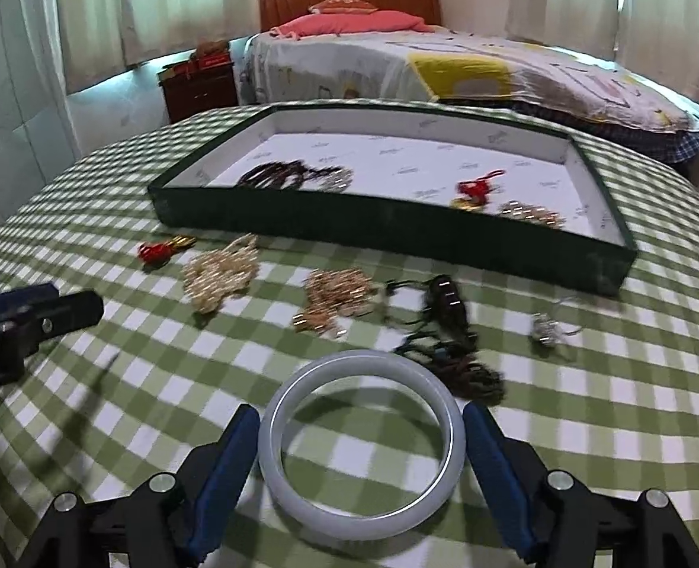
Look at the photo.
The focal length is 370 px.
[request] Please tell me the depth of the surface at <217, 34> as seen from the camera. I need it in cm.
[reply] About 184.2 cm.
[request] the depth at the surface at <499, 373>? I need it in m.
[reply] About 0.138 m.
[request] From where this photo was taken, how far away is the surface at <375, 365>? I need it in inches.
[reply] About 5.0 in.
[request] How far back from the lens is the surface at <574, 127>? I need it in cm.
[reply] About 68.1 cm.
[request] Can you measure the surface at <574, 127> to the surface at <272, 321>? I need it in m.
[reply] About 0.856 m.
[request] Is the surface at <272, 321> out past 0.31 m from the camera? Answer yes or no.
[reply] No.
